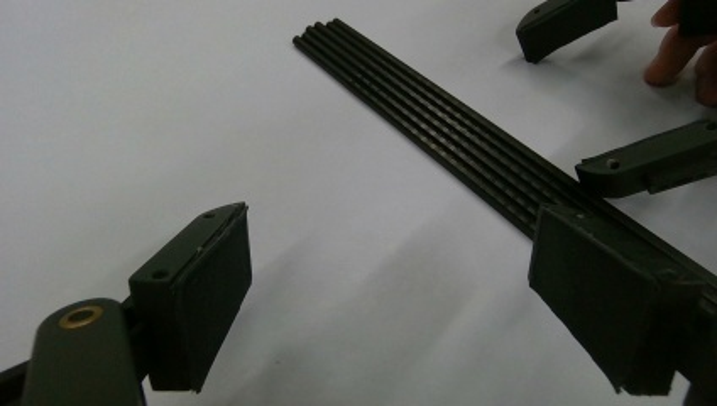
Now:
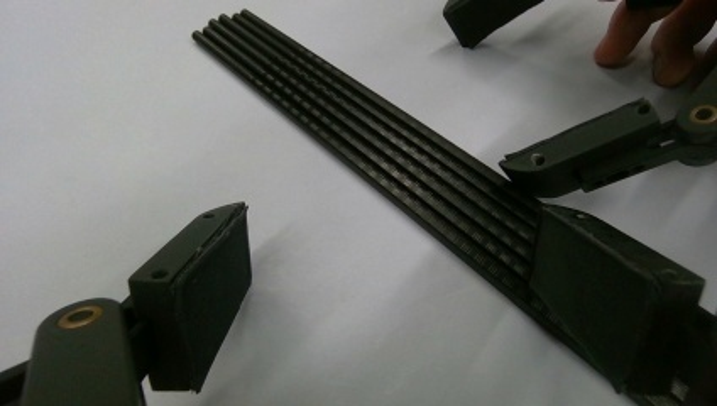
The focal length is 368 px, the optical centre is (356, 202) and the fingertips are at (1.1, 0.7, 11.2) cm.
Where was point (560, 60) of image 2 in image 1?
[613, 77]
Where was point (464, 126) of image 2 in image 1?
[533, 132]
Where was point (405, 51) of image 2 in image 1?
[477, 63]
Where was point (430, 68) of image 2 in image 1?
[500, 79]
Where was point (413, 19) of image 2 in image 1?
[483, 35]
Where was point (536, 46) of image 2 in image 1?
[592, 64]
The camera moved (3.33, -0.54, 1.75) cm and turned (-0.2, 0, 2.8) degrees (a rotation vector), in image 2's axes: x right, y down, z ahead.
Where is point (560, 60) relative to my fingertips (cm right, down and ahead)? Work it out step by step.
Same point in image 1: (613, 77)
Lens distortion: small
Corrected for the turn = (613, 77) rotated by (0.2, 0, -2.8) degrees = (607, 63)
Shift in x = 607 - 560 = 47 px
Pixels from centre = 607 - 356 = 251 px
Depth = (focal length * move right - pixels from centre * move ahead) / shift = (368 * 3.33 - 251 * 1.75) / 47 = (1225.44 - 439.25) / 47 = 786.19 / 47 = 16.7 cm
Right of the camera = (x - centre x) * depth / focal length = (560 - 356) * 16.7 / 368 = 9.3 cm
Down from the camera = (y - centre y) * depth / focal length = (60 - 202) * 16.7 / 368 = -6.4 cm
From the fingertips = (right, down, depth) - fingertips = (9.3, -6.4, 16.7) - (1.1, 0.7, 11.2) = (8.2, -7.1, 5.5) cm
Between the fingers? no
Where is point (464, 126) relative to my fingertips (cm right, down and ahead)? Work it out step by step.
Same point in image 1: (533, 132)
Lens distortion: small
Corrected for the turn = (533, 132) rotated by (0.2, 0, -2.8) degrees = (529, 122)
Shift in x = 529 - 464 = 65 px
Pixels from centre = 529 - 356 = 173 px
Depth = (focal length * move right - pixels from centre * move ahead) / shift = (368 * 3.33 - 173 * 1.75) / 65 = (1225.44 - 302.75) / 65 = 922.69 / 65 = 14.2 cm
Right of the camera = (x - centre x) * depth / focal length = (464 - 356) * 14.2 / 368 = 4.2 cm
Down from the camera = (y - centre y) * depth / focal length = (126 - 202) * 14.2 / 368 = -2.9 cm
From the fingertips = (right, down, depth) - fingertips = (4.2, -2.9, 14.2) - (1.1, 0.7, 11.2) = (3.1, -3.6, 3.0) cm
Between the fingers? no
